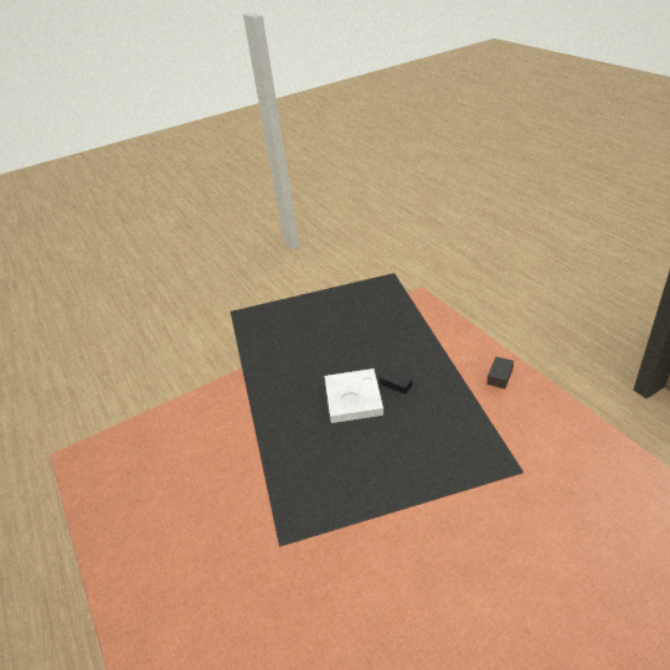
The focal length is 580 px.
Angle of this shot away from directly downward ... 51°
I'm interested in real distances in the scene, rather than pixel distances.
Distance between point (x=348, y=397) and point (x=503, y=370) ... 12.1 in
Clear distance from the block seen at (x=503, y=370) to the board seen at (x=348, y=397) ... 8.3 in
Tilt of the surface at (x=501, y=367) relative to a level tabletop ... 1°
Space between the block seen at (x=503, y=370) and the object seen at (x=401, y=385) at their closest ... 5.7 in
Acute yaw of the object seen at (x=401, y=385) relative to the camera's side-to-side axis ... 34°
